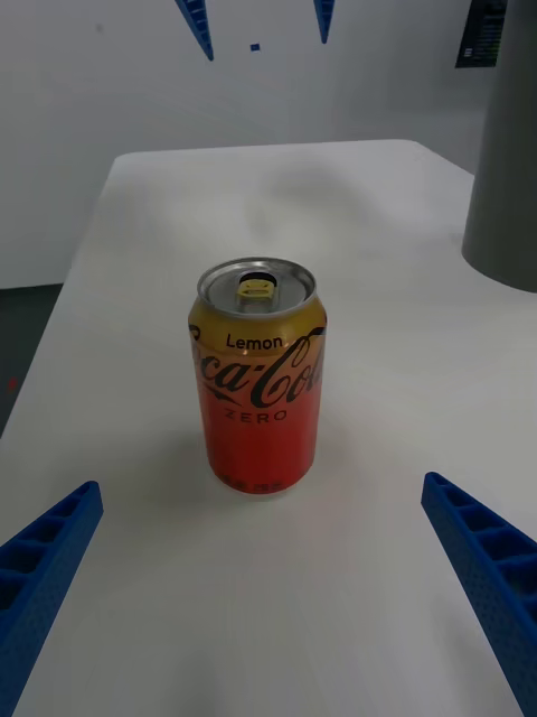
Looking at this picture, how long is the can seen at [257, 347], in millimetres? 126 millimetres
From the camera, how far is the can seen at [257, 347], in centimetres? 18.3 centimetres
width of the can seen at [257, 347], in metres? 0.061 metres
